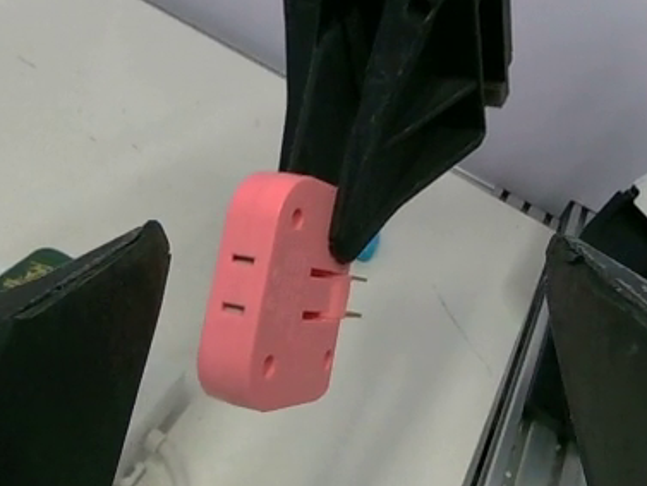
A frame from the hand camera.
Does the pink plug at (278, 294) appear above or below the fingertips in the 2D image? below
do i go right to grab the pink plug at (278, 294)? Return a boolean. false
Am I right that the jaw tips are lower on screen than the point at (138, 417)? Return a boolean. false
